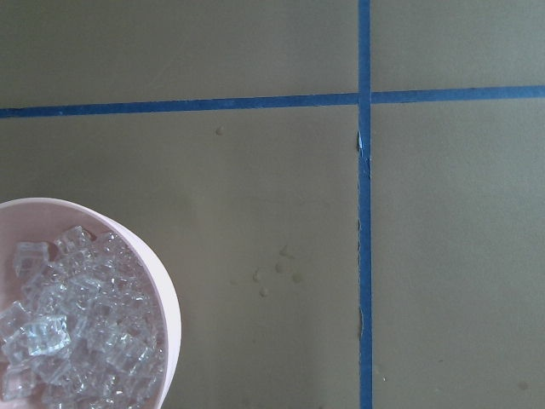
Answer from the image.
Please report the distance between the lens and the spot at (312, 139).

35.0 centimeters

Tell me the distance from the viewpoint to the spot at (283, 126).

35.4 centimeters

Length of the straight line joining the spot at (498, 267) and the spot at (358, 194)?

12.8 centimeters

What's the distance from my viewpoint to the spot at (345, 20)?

35.2 centimeters

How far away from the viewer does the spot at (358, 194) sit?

34.2 centimeters

